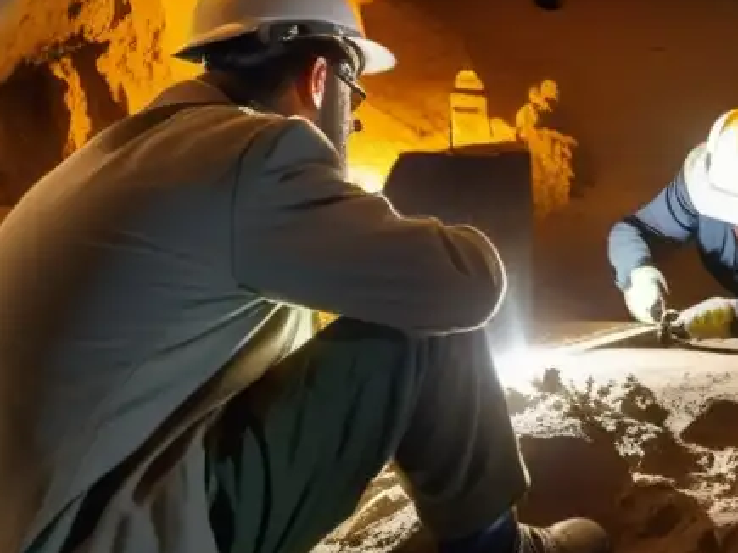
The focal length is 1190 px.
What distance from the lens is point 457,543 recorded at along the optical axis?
2.35 m

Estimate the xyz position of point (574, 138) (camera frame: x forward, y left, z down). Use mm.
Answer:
(6854, -1203, -811)

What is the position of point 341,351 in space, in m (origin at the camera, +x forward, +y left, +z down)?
(2.21, 0.05, 0.14)

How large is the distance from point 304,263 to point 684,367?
1.62 m

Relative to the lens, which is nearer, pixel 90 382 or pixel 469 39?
pixel 90 382

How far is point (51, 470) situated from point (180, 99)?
74cm

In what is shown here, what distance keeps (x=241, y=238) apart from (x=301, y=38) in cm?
56

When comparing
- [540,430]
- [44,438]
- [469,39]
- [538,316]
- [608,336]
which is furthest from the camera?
[469,39]

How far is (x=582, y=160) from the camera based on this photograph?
6.84m

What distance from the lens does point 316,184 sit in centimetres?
208

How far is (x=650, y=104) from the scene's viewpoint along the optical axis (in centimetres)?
701

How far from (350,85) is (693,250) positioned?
390cm

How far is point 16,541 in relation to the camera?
206 centimetres

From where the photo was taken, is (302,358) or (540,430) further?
(540,430)

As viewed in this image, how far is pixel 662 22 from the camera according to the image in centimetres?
745

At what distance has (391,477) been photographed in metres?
3.12

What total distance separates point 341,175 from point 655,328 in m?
2.15

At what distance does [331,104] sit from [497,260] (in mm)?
565

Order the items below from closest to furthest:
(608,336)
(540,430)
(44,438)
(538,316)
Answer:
1. (44,438)
2. (540,430)
3. (608,336)
4. (538,316)

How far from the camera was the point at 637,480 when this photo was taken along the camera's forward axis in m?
2.81

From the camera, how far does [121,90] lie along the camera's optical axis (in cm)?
573

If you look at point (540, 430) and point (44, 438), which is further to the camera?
point (540, 430)

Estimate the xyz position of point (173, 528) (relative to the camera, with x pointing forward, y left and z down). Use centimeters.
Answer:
(210, 32, 42)
